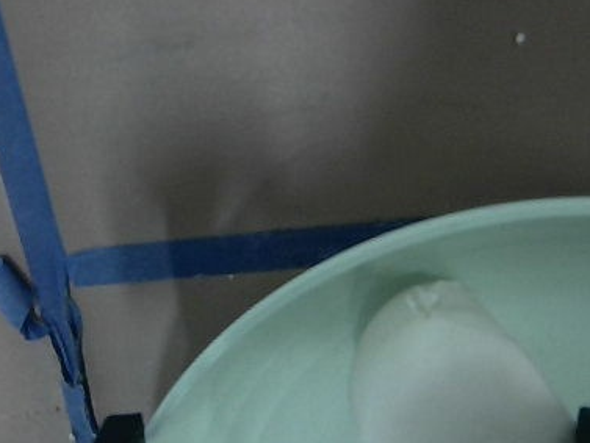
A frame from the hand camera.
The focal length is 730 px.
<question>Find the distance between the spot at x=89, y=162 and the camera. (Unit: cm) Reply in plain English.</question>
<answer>The depth of the spot at x=89, y=162 is 16.3 centimeters.</answer>
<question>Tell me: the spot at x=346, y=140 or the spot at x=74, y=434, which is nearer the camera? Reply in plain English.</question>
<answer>Of the spot at x=346, y=140 and the spot at x=74, y=434, the one in front from the camera's view is the spot at x=346, y=140.</answer>
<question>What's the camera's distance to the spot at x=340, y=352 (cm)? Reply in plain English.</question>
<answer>The estimated depth of the spot at x=340, y=352 from the camera is 16.5 centimeters.</answer>
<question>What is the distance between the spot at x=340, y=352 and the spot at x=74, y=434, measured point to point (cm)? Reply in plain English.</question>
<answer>Between the spot at x=340, y=352 and the spot at x=74, y=434, the distance is 7.7 centimeters.</answer>
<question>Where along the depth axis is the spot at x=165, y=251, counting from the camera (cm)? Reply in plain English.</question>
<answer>The spot at x=165, y=251 appears at a camera distance of 17.0 centimeters.</answer>
